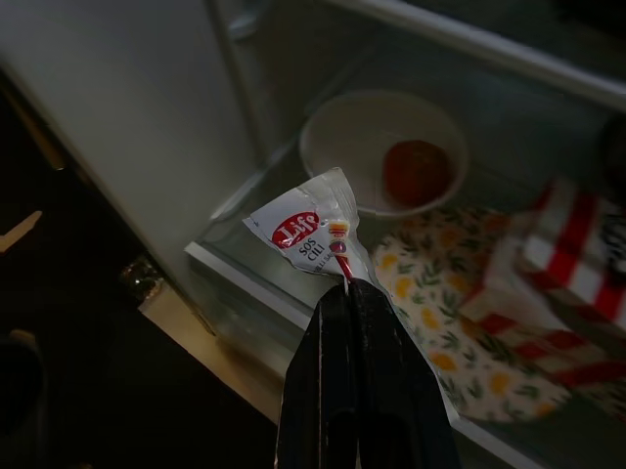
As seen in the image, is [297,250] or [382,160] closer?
[297,250]

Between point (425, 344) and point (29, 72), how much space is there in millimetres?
276

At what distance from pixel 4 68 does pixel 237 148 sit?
162 millimetres

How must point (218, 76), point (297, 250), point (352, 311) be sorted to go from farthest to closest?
point (218, 76), point (297, 250), point (352, 311)

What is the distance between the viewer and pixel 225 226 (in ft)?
1.09

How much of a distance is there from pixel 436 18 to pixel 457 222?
0.588 feet

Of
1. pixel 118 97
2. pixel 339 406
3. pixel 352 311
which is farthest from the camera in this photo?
pixel 118 97

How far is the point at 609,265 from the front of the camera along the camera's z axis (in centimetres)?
22.1

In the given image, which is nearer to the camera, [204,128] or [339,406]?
[339,406]

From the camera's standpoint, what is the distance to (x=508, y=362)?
258 mm

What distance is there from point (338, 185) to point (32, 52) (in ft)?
0.45

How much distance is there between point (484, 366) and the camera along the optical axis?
0.26m

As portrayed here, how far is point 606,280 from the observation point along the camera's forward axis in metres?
0.22

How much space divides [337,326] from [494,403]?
225mm

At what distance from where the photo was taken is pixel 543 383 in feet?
0.81

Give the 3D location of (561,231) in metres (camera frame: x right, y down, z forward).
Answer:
(0.149, 0.000, 0.235)

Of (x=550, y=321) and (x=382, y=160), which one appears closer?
(x=550, y=321)

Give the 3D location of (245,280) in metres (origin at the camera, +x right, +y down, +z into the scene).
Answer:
(-0.054, 0.041, 0.315)

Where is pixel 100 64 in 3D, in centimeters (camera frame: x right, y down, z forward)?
(-10.1, -7.8, 18.5)

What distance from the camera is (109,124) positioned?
0.20m

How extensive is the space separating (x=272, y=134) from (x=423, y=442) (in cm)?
29.6

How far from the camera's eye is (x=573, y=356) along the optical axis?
229mm

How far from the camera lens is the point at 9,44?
0.15 m
